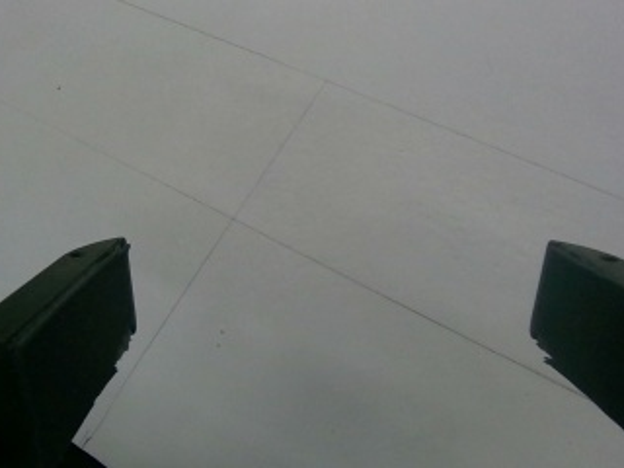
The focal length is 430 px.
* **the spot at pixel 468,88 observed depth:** 227 mm.
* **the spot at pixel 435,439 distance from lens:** 160 mm.
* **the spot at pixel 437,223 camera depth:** 195 mm.
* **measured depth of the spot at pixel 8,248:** 188 mm.
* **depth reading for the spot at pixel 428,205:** 199 mm.
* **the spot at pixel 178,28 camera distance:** 243 mm.
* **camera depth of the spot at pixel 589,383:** 86 mm.
